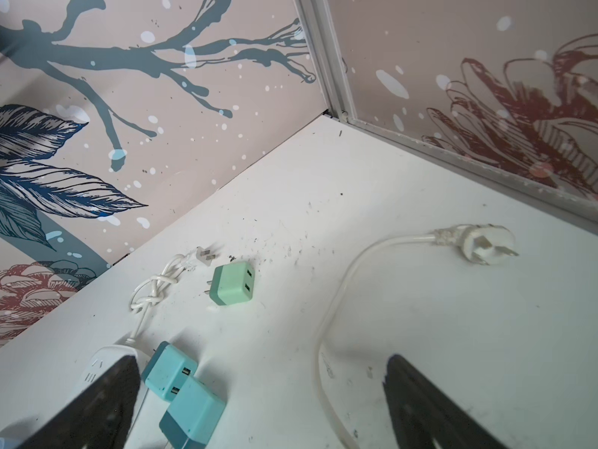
(1) Would the teal plug at <188, 423> be close enough for the gripper if its fingertips can move just 4.5 inches?
(A) Yes
(B) No
Solution: B
(2) In the image, to move the teal-green cube plug at <234, 277> to the teal plug at <188, 423>, is the direction down or up?
(A) down
(B) up
Solution: A
(3) If only the teal-green cube plug at <234, 277> can move, must it move right to line up with the gripper?
(A) No
(B) Yes
Solution: B
